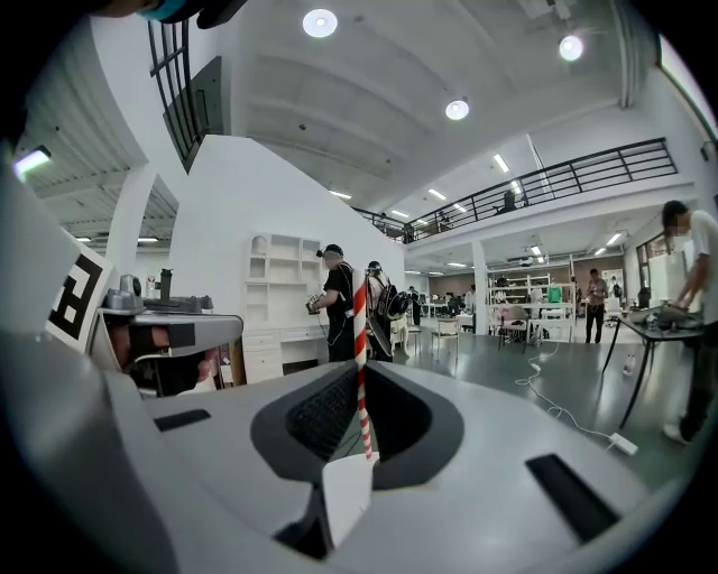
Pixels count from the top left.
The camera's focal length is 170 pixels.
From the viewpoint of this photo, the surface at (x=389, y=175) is 7.06 meters away.
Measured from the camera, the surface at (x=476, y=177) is 5.67 meters away.
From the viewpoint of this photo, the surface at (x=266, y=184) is 2.31 meters away.
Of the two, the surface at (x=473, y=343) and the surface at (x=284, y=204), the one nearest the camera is the surface at (x=284, y=204).
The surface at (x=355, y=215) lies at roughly 3.17 meters from the camera.
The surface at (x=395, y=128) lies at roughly 4.57 meters from the camera.
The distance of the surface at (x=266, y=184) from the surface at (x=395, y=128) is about 5.06 meters.
